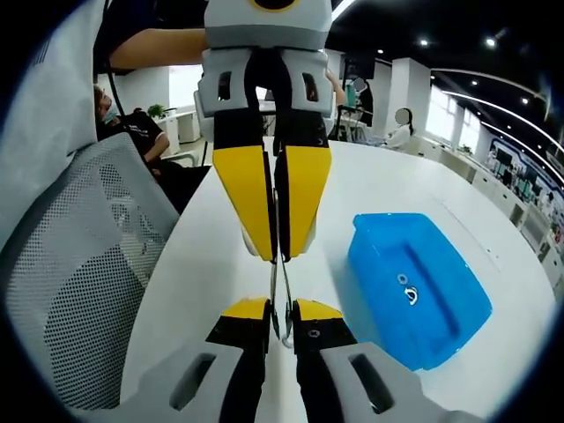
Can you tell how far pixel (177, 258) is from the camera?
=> approximately 18.9 centimeters
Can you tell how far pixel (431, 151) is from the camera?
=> approximately 225.3 centimeters
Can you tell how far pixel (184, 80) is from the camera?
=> approximately 308.2 centimeters
